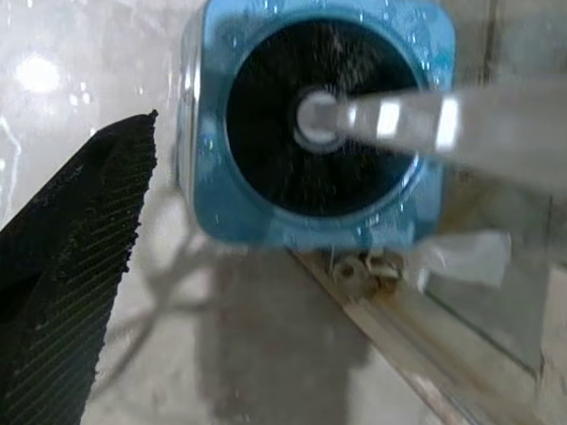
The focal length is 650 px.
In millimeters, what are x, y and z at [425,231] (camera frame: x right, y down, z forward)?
(61, 8, 275)

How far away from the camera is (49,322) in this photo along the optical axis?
8.2 cm

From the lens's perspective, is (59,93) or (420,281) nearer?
(420,281)

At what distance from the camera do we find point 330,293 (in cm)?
45.7

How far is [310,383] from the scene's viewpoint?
46.8 centimetres

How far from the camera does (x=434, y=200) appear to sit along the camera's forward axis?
268 mm

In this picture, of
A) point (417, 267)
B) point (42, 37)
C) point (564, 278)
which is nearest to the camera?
point (564, 278)

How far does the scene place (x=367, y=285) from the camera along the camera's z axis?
393 millimetres

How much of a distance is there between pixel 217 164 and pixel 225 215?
20mm

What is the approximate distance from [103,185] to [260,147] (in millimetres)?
155

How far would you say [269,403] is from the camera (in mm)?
464

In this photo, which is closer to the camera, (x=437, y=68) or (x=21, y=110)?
(x=437, y=68)

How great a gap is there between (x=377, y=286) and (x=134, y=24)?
213 mm

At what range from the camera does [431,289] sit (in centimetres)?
31.4

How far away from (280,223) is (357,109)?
5.5cm

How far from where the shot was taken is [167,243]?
1.390 feet

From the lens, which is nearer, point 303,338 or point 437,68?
point 437,68

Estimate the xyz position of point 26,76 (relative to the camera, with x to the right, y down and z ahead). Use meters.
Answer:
(-0.147, -0.079, 0.382)

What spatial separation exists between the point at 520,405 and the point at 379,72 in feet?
0.456

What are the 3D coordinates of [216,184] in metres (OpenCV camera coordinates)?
(-0.025, -0.011, 0.249)

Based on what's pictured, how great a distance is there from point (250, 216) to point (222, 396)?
0.236m

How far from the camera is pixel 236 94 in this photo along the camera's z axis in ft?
0.797

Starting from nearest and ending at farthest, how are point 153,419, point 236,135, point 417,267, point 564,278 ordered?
point 564,278 → point 236,135 → point 417,267 → point 153,419
